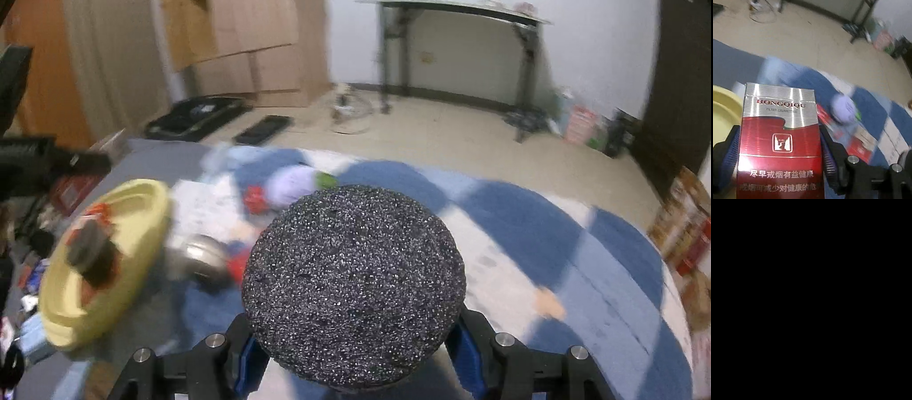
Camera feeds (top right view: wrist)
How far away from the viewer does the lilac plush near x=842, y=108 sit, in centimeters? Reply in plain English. The lilac plush near x=842, y=108 is at a depth of 30.8 cm.
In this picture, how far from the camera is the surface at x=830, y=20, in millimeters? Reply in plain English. The camera sees the surface at x=830, y=20 at a depth of 1785 mm.
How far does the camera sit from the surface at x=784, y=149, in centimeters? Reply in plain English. In this image, the depth of the surface at x=784, y=149 is roughly 9.7 cm.
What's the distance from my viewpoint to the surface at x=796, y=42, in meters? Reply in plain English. Seen from the camera, the surface at x=796, y=42 lies at a depth of 1.256 m.
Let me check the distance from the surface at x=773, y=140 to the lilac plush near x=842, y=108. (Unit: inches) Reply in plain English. The 3D distance between the surface at x=773, y=140 and the lilac plush near x=842, y=108 comes to 8.9 in.
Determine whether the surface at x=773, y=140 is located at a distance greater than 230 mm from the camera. No.
